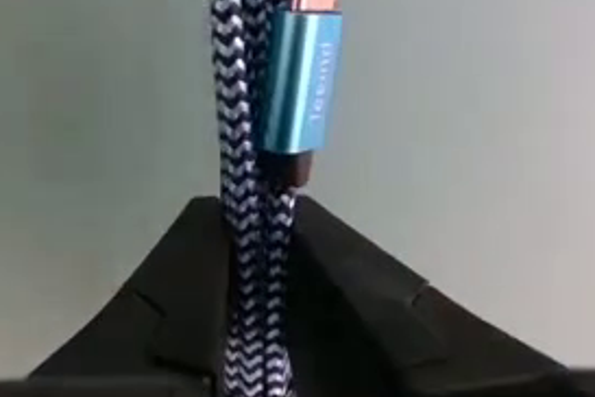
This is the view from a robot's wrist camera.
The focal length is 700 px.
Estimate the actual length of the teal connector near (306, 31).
Best guess, 1.7 cm.

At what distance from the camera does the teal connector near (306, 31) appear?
Approximately 8.5 cm.

